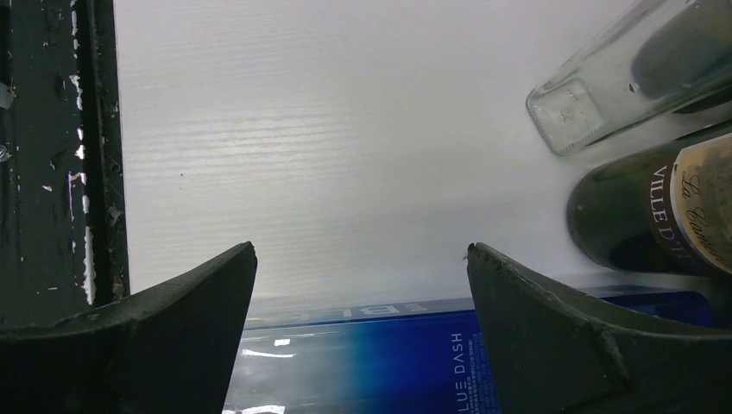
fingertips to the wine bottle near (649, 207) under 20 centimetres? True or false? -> True
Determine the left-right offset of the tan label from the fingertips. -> My estimate is 14.5 centimetres to the right.
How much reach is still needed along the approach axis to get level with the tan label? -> 2.5 centimetres or so.
